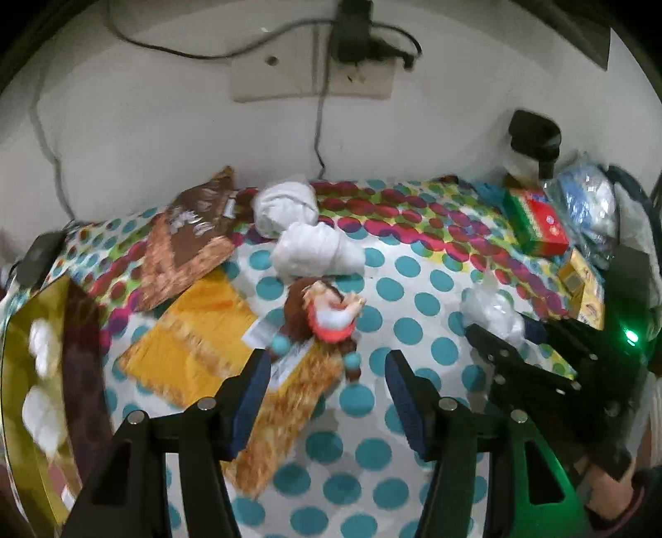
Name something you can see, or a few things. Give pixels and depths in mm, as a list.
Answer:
- polka-dot tablecloth (418, 297): 214 mm
- doll (326, 315): 137 mm

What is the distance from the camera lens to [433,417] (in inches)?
2.66

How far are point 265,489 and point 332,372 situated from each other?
0.096 m

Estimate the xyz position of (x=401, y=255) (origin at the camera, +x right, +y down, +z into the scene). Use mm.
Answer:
(74, -29, 241)

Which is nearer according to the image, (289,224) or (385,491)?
(385,491)

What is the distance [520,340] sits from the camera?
0.515ft

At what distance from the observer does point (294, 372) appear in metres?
0.139

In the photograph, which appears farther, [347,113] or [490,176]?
[490,176]

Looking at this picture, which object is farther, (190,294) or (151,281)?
(151,281)

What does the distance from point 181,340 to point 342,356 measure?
9.8cm

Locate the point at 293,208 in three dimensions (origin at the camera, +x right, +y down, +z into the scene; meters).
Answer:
(-0.030, -0.067, 0.215)

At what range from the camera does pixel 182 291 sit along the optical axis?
0.176 meters

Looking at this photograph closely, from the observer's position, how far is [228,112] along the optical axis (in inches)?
8.43

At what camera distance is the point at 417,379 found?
0.089m

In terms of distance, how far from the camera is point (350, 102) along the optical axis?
9.05 inches

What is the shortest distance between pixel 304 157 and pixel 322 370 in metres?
0.249

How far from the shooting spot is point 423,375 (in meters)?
0.174

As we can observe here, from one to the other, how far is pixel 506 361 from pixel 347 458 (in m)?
0.125
